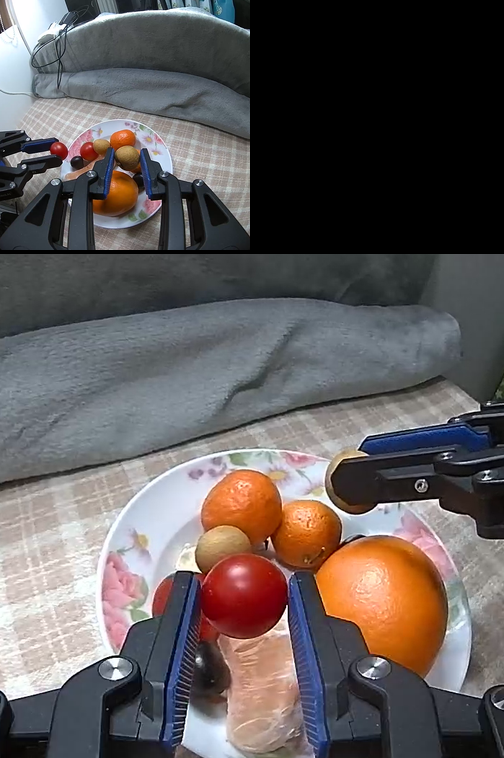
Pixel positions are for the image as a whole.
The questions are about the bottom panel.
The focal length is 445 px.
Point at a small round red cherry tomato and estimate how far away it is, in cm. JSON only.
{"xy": [244, 595], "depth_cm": 12.0}
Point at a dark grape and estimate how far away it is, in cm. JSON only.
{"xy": [212, 667], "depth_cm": 15.7}
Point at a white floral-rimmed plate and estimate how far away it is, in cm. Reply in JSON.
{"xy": [138, 521], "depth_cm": 21.2}
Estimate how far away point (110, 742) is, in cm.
6.4
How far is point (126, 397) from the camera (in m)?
0.279
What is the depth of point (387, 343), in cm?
37.9
